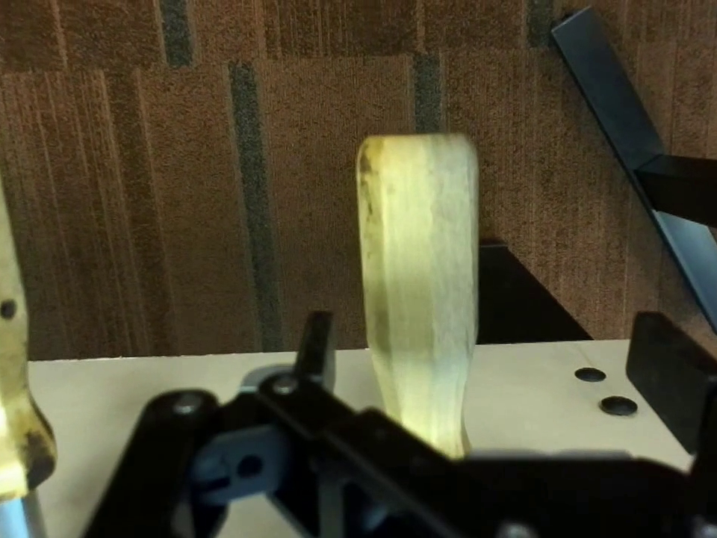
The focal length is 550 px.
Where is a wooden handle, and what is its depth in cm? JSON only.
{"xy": [422, 285], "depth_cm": 15.8}
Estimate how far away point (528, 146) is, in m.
0.97
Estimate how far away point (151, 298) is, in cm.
106.7
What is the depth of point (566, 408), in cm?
35.8
